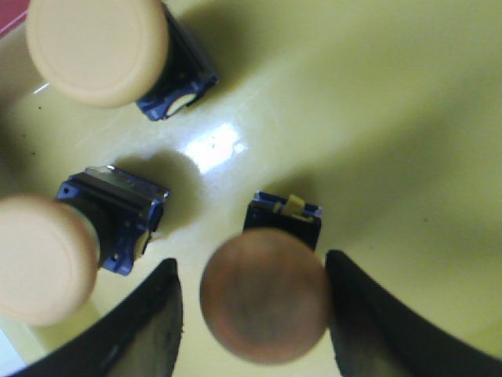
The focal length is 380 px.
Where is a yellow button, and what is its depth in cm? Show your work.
Location: (100, 50)
Edges: (30, 53), (166, 53)
Size in pixels = 166 - 30 = 136 px
Physical size ≈ 3.9 cm
Distance from the camera = focal length · physical size / size in pixels = 380 · 3.9 / 136 = 10.9 cm
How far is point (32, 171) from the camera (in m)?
0.194
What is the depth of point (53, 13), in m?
0.107
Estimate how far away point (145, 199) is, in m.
0.160
